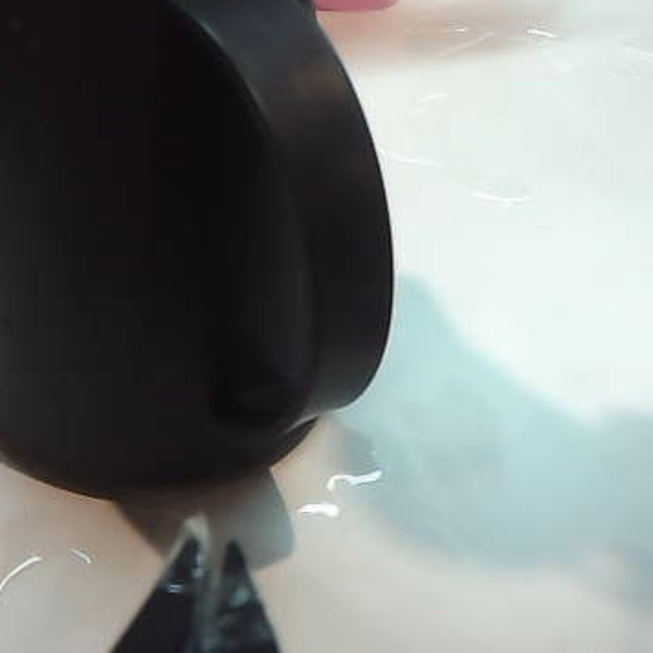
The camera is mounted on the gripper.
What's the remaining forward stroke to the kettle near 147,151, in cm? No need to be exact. 12 cm
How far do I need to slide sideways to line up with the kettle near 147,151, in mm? 25 mm to the left
